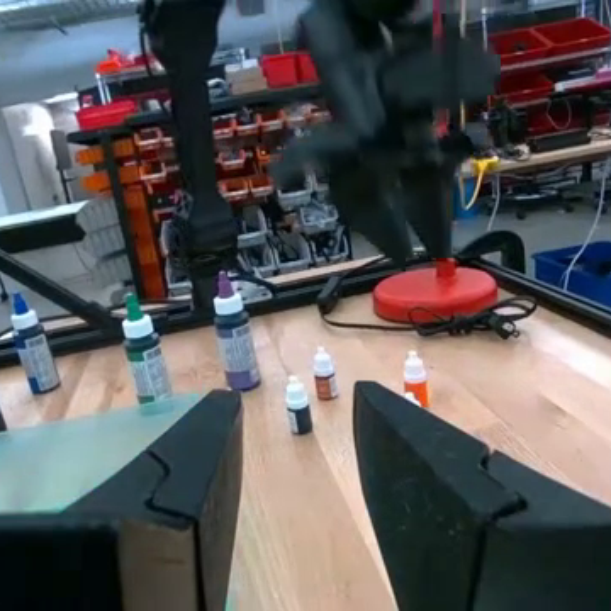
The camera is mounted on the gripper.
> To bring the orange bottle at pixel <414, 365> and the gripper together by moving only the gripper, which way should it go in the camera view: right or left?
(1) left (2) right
2
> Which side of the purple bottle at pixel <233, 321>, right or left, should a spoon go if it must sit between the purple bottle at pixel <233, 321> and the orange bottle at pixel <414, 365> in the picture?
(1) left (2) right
2
